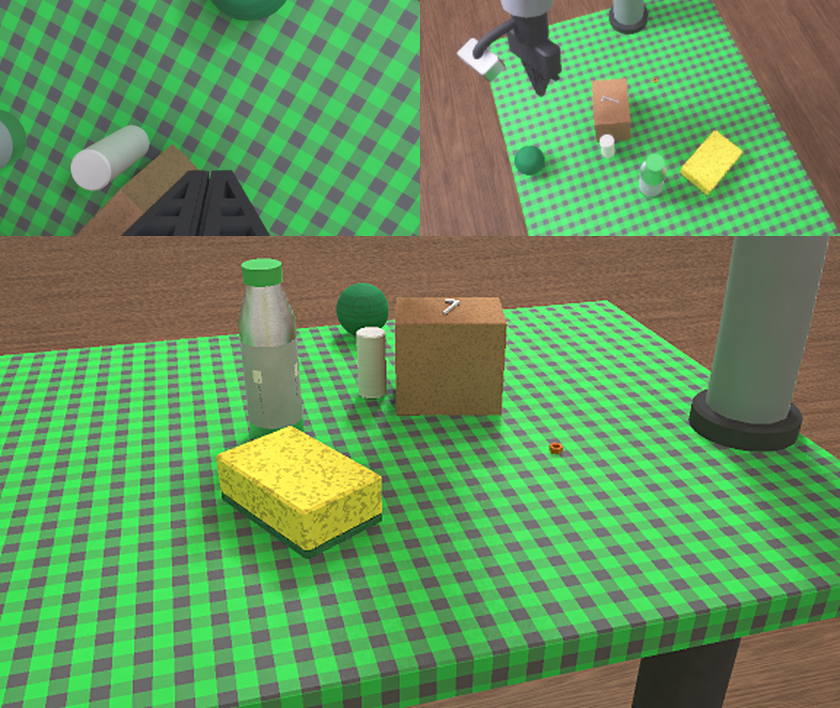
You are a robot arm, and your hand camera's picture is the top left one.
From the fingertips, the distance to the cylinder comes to 15.5 centimeters.
